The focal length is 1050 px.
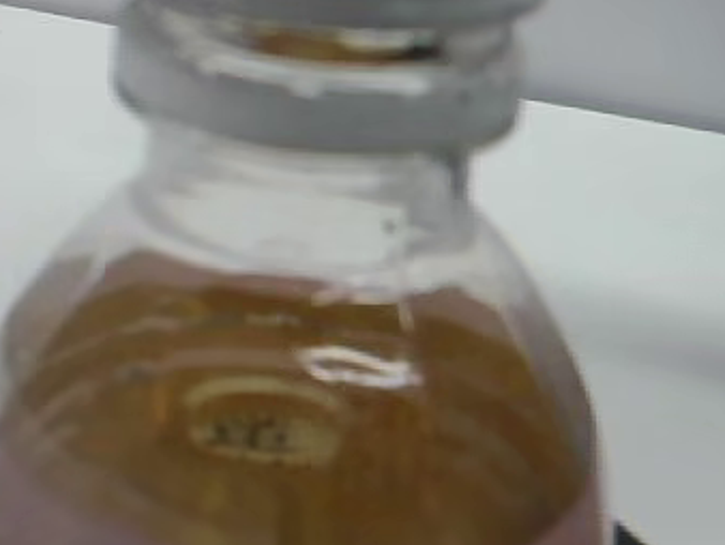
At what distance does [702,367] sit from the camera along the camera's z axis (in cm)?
40.0

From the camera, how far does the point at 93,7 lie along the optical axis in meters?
0.674

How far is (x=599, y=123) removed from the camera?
0.615m

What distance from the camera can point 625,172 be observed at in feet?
1.819

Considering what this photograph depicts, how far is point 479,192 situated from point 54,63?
263 mm

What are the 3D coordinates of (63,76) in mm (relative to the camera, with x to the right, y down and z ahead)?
(-169, -111, 582)

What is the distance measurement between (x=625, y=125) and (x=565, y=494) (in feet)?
1.103

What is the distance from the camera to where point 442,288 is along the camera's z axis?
0.423m

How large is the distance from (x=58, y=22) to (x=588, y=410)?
44.9cm

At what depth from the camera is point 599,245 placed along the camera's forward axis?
0.478 m

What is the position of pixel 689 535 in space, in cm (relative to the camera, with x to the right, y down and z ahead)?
(9.3, 7.6, 31.9)

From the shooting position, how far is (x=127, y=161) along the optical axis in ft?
1.624

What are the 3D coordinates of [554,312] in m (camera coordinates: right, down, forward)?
(0.074, 0.015, 0.423)

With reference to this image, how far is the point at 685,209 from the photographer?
52.3cm

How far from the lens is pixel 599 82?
2.066 ft

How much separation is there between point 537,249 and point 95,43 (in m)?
0.320
